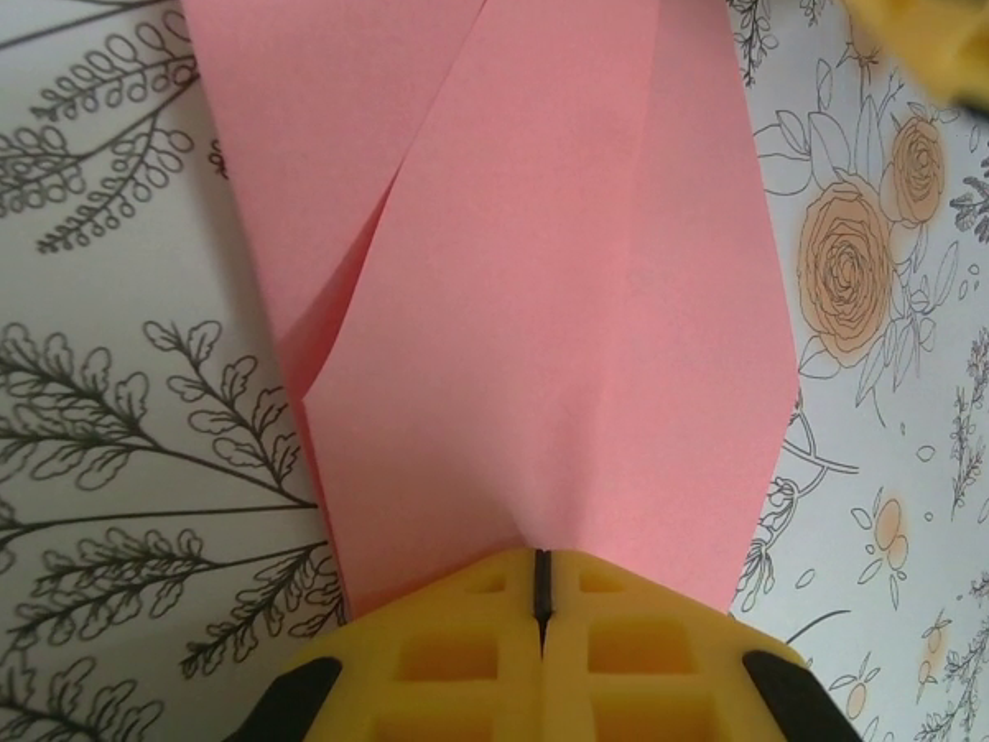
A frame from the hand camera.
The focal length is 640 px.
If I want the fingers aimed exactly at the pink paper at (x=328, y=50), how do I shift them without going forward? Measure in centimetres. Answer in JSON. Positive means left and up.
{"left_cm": 2.5, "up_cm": 7.1}

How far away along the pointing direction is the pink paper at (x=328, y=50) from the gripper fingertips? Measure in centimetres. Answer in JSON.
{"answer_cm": 1.3}

